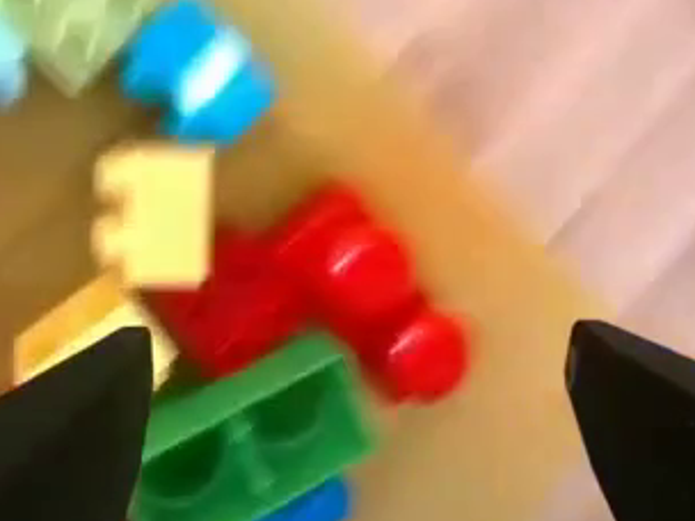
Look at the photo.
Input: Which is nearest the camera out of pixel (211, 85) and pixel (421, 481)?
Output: Pixel (211, 85).
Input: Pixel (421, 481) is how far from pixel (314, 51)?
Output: Roughly 0.149 metres.
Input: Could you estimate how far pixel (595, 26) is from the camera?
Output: Roughly 0.246 metres.
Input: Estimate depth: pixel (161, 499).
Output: Roughly 0.180 metres.
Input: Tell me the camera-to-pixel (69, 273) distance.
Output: Roughly 0.195 metres.
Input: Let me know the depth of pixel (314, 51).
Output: Roughly 0.209 metres.
